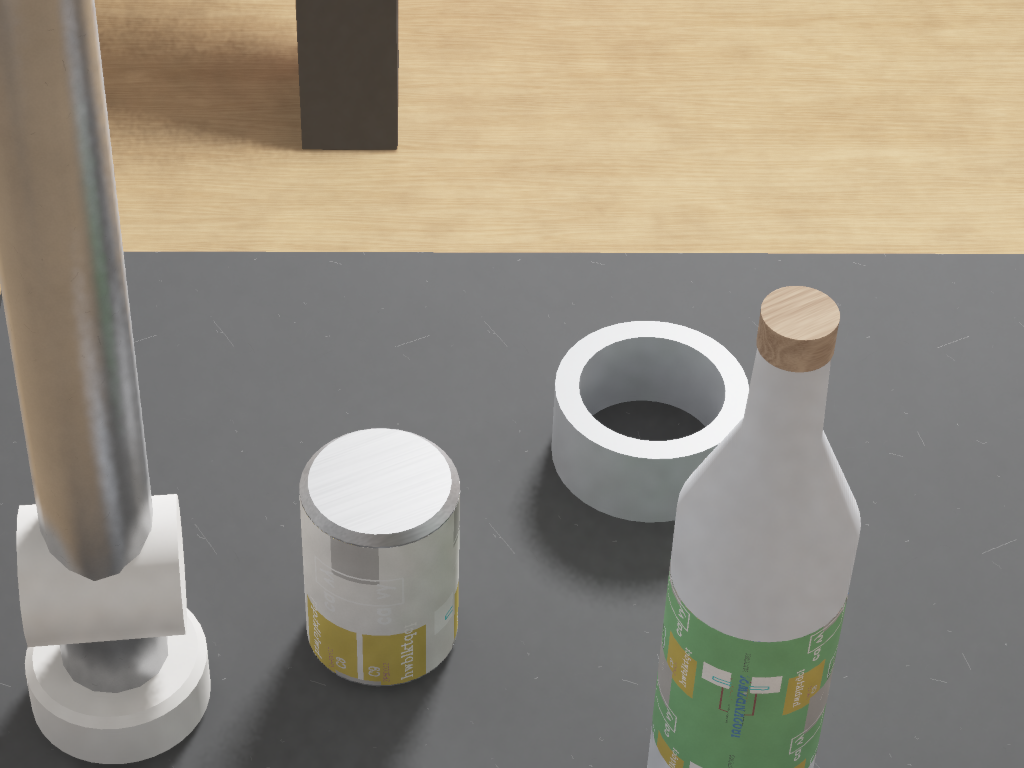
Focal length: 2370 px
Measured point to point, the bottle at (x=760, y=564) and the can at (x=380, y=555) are 0.2 m apart.
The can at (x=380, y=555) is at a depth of 1.1 m.
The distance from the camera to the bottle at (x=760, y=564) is 0.9 m.
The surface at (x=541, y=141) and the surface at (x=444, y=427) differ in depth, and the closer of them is the surface at (x=444, y=427).
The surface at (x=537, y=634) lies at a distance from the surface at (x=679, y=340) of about 0.2 m.
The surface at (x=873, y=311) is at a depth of 1.3 m.
